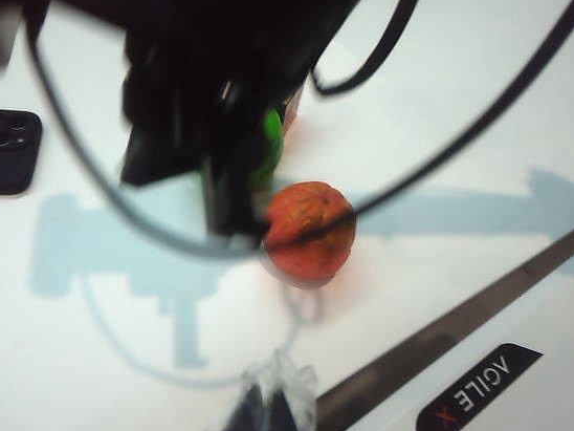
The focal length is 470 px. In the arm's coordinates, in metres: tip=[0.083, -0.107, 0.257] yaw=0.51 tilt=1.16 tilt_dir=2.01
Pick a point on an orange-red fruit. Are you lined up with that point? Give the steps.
Orange-red fruit: pixel (311, 231)
Going straight down, the gripper lands: below the picture
Error right in the picture: about 0.039 m
Error up in the picture: about 0.165 m
Picture right, in the arm's axes = (cos(yaw), sin(yaw)) = (cos(0.51), sin(0.51)) = (0.873, 0.488)
Picture up, in the arm's axes = (-sin(yaw), cos(yaw)) = (-0.488, 0.873)
Move = error right * picture right + error up * picture up = 0.039 * (0.873, 0.488) + 0.165 * (-0.488, 0.873) = (-0.046, 0.163) m
Goal = tip + move = (0.083, -0.107) + (-0.046, 0.163) = (0.037, 0.056) m
Length of the move = sqrt((-0.046)^2 + 0.163^2) = 0.169 m
Lined up (within 0.02 m)? 0.169 >= 0.02, so no
